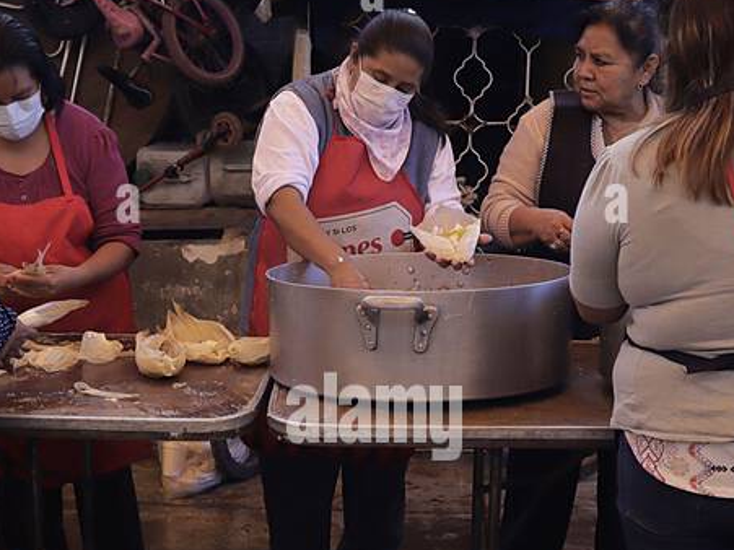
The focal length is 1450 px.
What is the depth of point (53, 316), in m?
3.751
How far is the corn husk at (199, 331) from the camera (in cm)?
373.8
